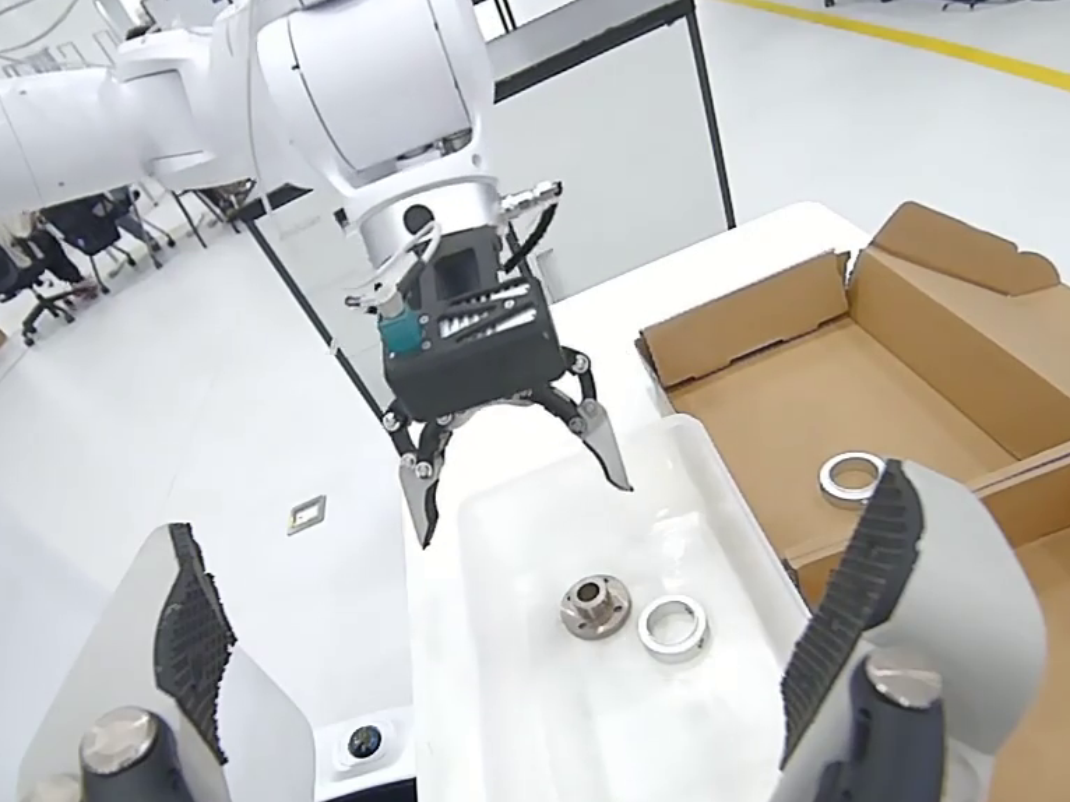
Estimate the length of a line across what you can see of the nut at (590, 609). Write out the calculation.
True size ~ 5.6 cm
Edge pixels: (563, 623), (628, 591)
Size in the image = sqrt((628 - 563)**2 + (623 - 591)**2) = 72 px
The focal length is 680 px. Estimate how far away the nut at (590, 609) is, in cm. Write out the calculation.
Distance from the camera = focal length * true size / size in the image = 680 * 5.6 / 72 = 52.9 cm
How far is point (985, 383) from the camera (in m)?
0.508
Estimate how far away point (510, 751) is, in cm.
46.2
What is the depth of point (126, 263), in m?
4.987
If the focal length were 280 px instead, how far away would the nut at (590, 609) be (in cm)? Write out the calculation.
Distance from the camera = focal length * true size / size in the image = 280 * 5.6 / 72 = 21.8 cm
